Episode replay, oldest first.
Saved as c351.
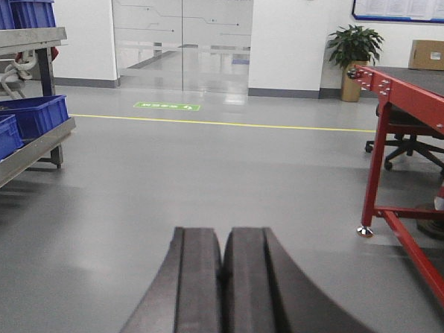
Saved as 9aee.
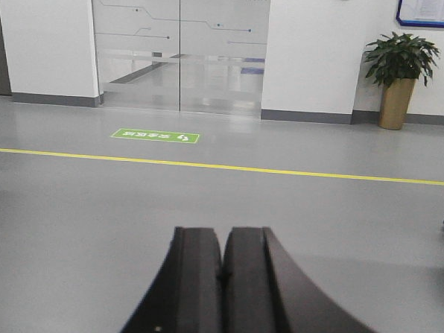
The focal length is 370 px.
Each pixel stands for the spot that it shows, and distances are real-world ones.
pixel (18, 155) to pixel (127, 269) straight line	1.7 m
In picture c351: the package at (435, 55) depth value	2.0 m
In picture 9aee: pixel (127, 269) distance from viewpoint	1.6 m
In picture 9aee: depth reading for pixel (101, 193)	2.2 m
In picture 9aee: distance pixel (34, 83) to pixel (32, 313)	3.5 m
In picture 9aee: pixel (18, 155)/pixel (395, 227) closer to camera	Pixel (395, 227)
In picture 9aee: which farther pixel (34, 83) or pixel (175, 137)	Pixel (34, 83)
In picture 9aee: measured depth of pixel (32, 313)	1.3 m
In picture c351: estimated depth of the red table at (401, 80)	1.7 m
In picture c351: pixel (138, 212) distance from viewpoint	2.0 m
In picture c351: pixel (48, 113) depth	2.1 m
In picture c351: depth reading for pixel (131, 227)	1.9 m
